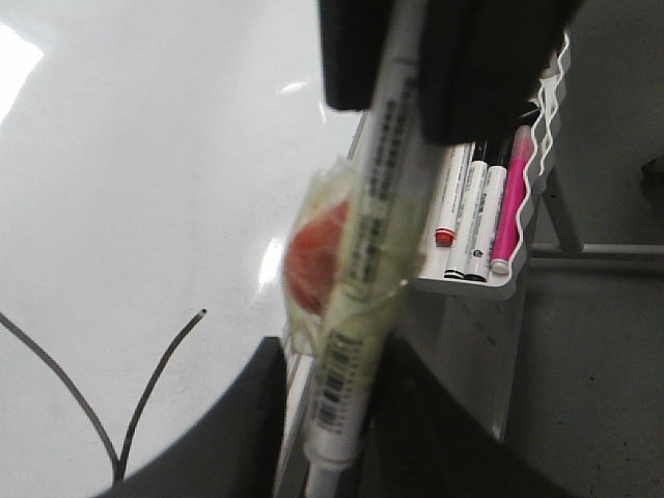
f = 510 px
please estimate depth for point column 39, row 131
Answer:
It's 23.7 cm away.
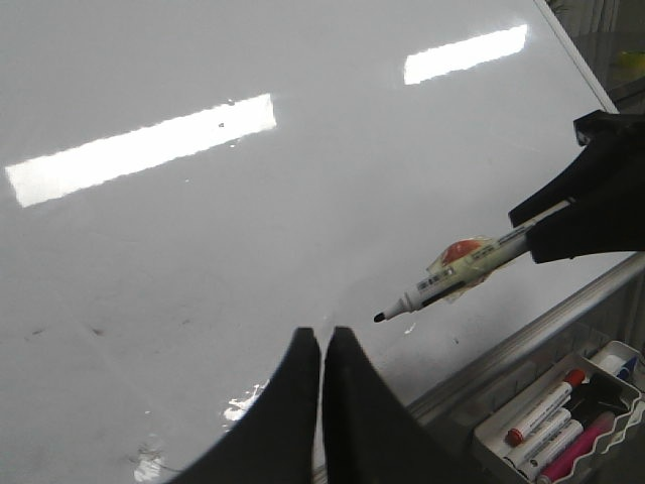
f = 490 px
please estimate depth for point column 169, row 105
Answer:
It's 36.0 cm away.
